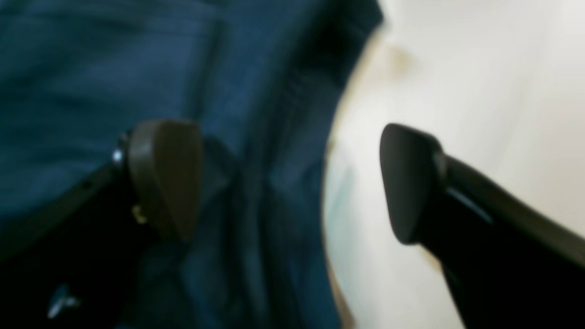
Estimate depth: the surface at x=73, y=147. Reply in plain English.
10.0 centimeters or so.

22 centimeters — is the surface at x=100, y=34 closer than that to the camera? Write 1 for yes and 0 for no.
1

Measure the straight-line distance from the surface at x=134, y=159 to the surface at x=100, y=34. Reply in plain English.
My estimate is 8.5 centimeters.

